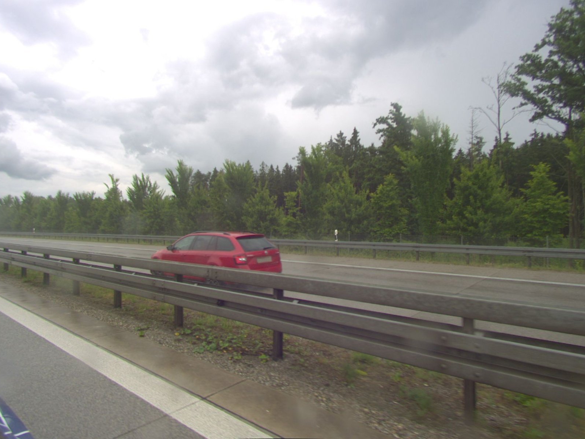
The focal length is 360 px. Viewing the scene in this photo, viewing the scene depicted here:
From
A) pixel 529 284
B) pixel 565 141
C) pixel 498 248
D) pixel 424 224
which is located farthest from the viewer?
pixel 424 224

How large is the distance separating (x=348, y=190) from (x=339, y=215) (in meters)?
1.52

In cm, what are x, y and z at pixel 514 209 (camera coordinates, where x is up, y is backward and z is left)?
(42, -1654, -987)

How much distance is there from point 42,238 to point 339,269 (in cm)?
5028

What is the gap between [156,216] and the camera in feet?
114

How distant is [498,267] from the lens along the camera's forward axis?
13003 millimetres

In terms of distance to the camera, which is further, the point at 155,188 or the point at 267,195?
the point at 155,188

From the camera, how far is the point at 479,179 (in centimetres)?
1715

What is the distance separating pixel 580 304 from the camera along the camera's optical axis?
2.39 metres

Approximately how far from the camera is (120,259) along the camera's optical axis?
17.4 m

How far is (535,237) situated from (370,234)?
7745 mm

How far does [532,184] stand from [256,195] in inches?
721

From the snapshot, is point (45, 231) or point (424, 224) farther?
point (45, 231)

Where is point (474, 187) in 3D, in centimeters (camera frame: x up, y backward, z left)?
(142, -1678, -825)

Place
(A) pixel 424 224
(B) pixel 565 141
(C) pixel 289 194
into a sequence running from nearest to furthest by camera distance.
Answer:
1. (B) pixel 565 141
2. (A) pixel 424 224
3. (C) pixel 289 194

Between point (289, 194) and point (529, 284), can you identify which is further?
point (289, 194)

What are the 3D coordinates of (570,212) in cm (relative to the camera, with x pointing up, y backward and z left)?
(30, -1520, -1131)

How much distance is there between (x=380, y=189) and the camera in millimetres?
20263

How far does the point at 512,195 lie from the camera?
16.8 meters

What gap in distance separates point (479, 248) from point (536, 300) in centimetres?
1291

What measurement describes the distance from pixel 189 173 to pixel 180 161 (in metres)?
1.40

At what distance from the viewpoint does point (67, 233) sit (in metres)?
49.0

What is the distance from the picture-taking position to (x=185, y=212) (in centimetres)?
3073
